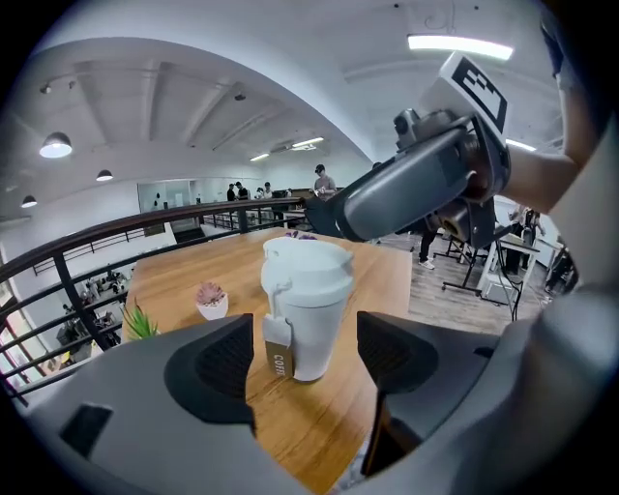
The surface at (208, 293) lies at roughly 24.8 centimeters from the camera.
Subtracting the depth of the surface at (439, 281) from that of the surface at (237, 131) gives 204.4 centimeters.
Relative to the camera, the surface at (297, 210) sits at a depth of 273.3 centimeters.
From the look of it, the surface at (319, 329) is 11.7 centimeters from the camera.
The z-distance from the camera to the surface at (293, 304) is 10.5 centimeters.
